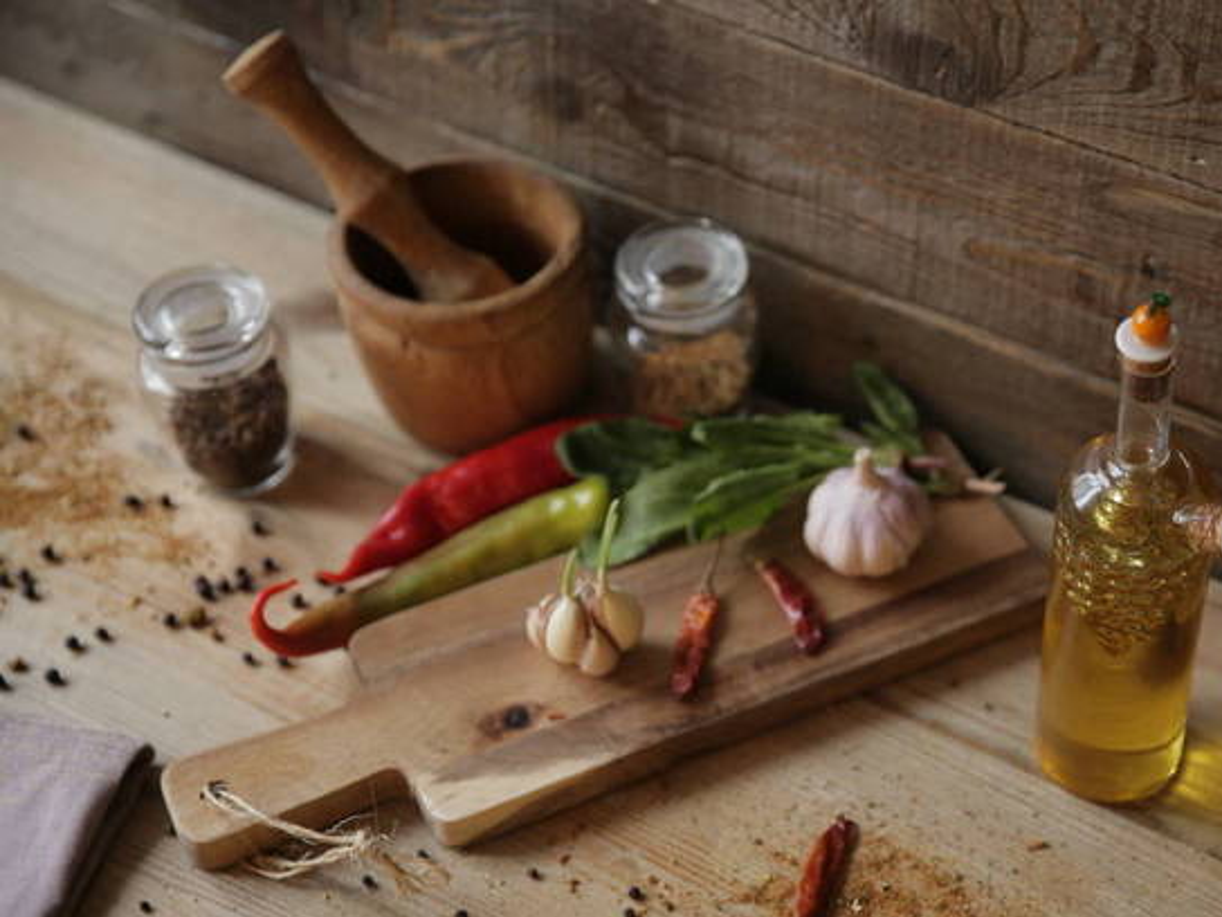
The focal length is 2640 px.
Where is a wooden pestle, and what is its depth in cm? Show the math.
Pixel: (360, 176)
Opposite edges: (243, 52), (475, 297)
Apparent size = √((475 - 243)² + (297 - 52)²) = 337 px
Actual size ≈ 16.0 cm
Depth = focal length × actual size / apparent size = 2640 × 16.0 / 337 = 125.3 cm
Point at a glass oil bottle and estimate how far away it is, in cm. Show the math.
Pixel: (1135, 585)
Opposite edges: (1104, 801), (1166, 297)
Apparent size = √((1166 - 1104)² + (801 - 297)²) = 508 px
Actual size ≈ 21.1 cm
Depth = focal length × actual size / apparent size = 2640 × 21.1 / 508 = 109.7 cm
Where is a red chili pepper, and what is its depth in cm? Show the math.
Pixel: (461, 497)
Opposite edges: (322, 578), (605, 416)
Apparent size = √((605 - 322)² + (578 - 416)²) = 326 px
Actual size ≈ 15.8 cm
Depth = focal length × actual size / apparent size = 2640 × 15.8 / 326 = 128.0 cm
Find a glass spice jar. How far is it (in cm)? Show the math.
Pixel: (216, 376)
Opposite edges: (183, 270), (254, 493)
Apparent size = √((254 - 183)² + (493 - 270)²) = 234 px
Actual size ≈ 11.2 cm
Depth = focal length × actual size / apparent size = 2640 × 11.2 / 234 = 126.4 cm
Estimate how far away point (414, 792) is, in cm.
116.8
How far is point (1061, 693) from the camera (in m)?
1.146
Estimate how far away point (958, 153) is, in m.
1.194
